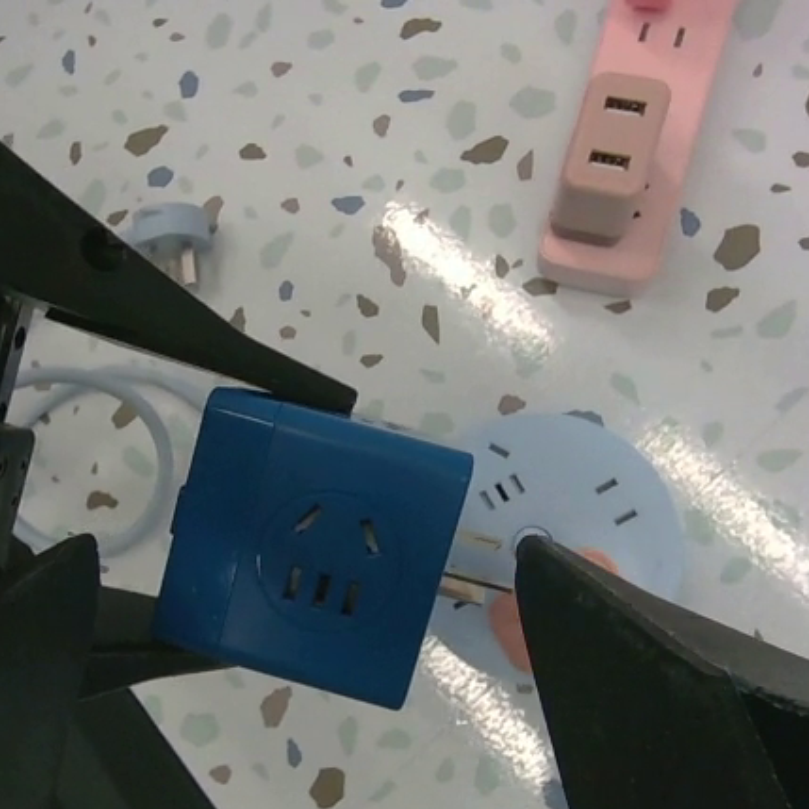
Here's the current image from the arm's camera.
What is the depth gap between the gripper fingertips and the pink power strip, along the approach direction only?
The approach depth from the fingertips to the pink power strip is about 0.215m.
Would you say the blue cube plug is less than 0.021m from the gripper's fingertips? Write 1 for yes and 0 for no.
1
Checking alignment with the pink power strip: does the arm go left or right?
Measured against the claw, the pink power strip lies right.
